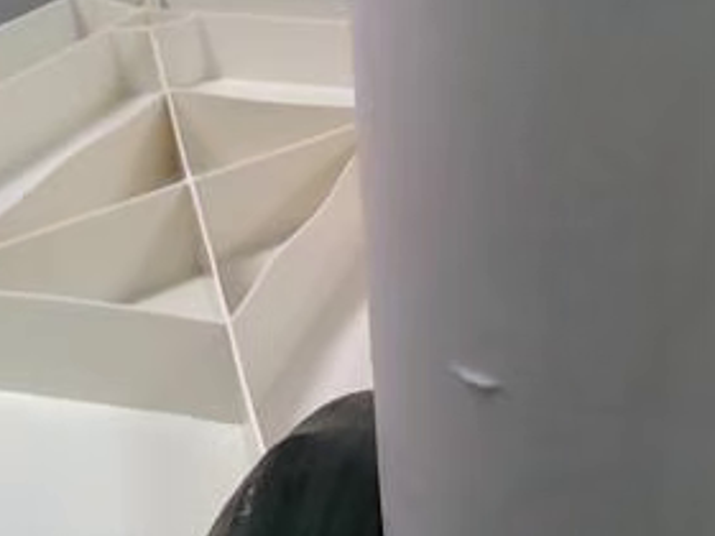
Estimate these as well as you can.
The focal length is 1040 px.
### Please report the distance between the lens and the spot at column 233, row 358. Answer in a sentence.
The distance between the lens and the spot at column 233, row 358 is 302 millimeters.

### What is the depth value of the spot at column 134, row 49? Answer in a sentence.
The distance between the lens and the spot at column 134, row 49 is 582 millimeters.

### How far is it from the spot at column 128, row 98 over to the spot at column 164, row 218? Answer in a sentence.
As the crow flies, the spot at column 128, row 98 to the spot at column 164, row 218 is 197 millimeters.

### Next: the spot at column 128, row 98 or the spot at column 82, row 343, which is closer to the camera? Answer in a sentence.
When the spot at column 128, row 98 and the spot at column 82, row 343 are compared by distance to the camera, the closer is the spot at column 82, row 343.

